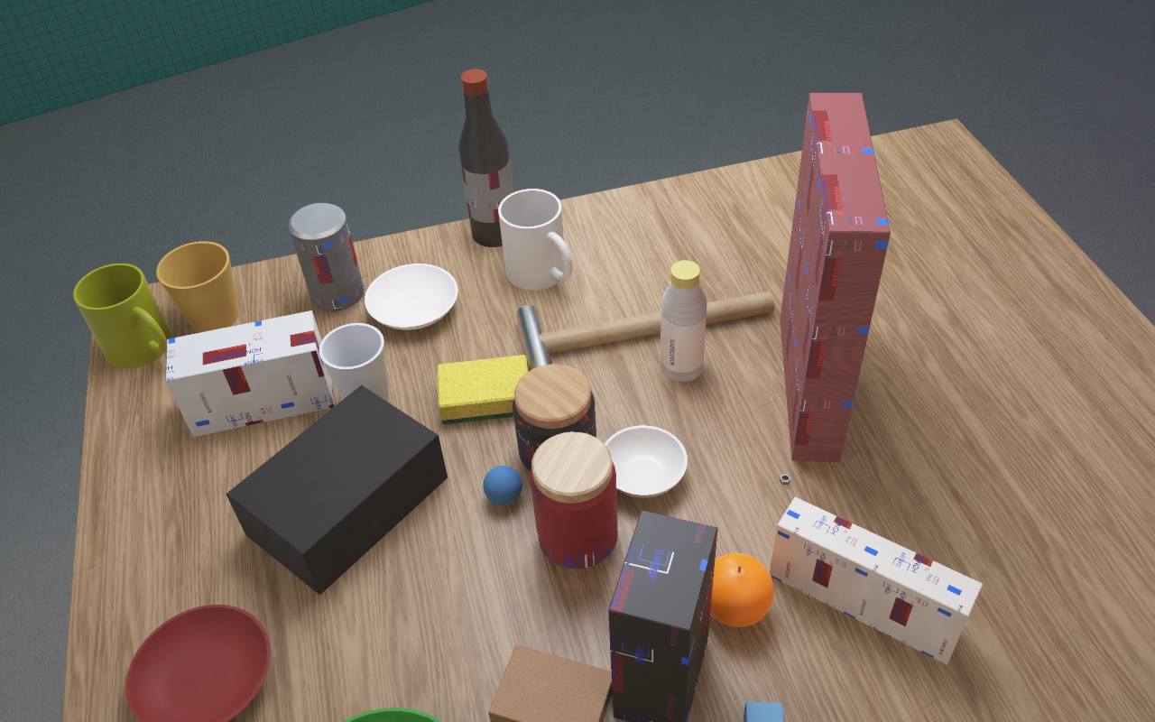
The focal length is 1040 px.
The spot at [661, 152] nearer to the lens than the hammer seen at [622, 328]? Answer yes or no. no
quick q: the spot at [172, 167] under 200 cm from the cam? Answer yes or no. no
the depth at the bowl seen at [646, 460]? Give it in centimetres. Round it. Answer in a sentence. The range from the camera to the bowl seen at [646, 460] is 109 cm.
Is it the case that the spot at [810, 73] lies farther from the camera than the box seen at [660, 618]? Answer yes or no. yes
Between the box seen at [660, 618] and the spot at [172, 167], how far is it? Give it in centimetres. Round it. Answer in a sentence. In the real scene, the spot at [172, 167] and the box seen at [660, 618] are separated by 254 cm, point to point.
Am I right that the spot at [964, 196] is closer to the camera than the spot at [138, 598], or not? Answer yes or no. no
